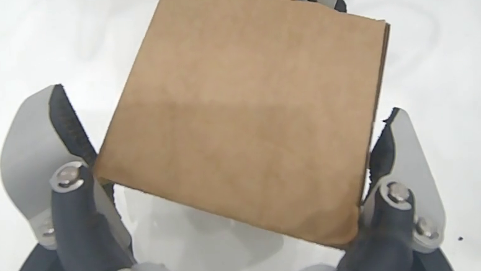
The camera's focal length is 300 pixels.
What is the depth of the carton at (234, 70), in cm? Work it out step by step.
Real span ≈ 8.8 cm
Edge pixels: (141, 43), (376, 111)
Span in pixels = √((376 − 141)² + (111 − 43)²) = 245 px
Distance = focal length × real span ÷ span in pixels = 300 × 8.8 ÷ 245 = 10.8 cm
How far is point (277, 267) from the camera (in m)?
0.154
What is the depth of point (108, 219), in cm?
7.6
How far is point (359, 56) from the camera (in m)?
0.109
